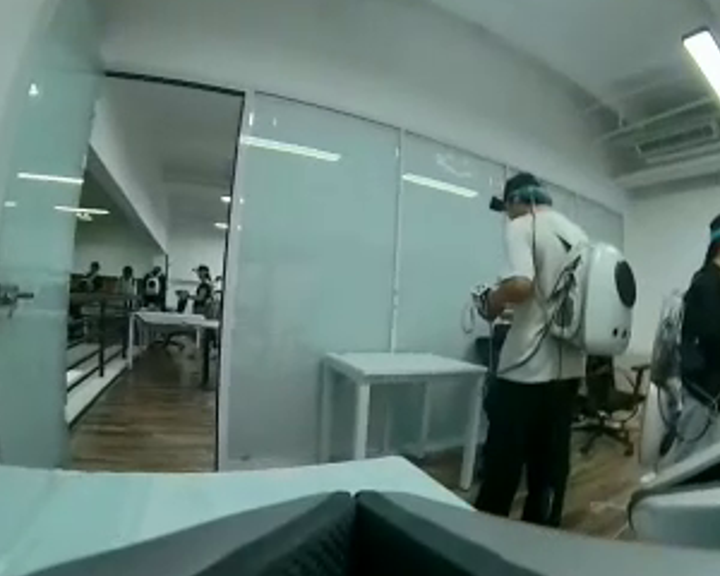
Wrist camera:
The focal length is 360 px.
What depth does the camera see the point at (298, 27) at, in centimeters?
I'd say 216.9 centimeters.

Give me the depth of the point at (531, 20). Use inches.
I'd estimate 95.5 inches.

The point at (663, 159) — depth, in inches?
Around 127.4 inches.

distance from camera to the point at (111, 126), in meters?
Estimated at 2.283 meters.

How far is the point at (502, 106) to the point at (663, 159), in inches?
Somewhere around 83.7 inches.

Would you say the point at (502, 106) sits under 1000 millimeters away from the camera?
nope

